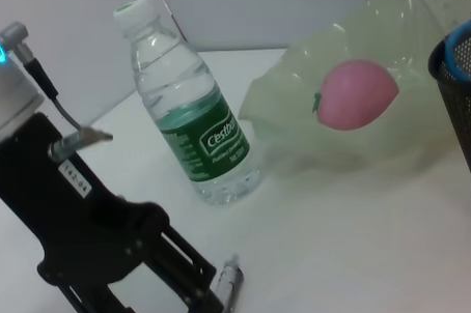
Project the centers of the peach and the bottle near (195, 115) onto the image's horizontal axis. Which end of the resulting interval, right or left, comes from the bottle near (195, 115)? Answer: left
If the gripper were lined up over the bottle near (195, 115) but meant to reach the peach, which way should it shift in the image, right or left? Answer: right
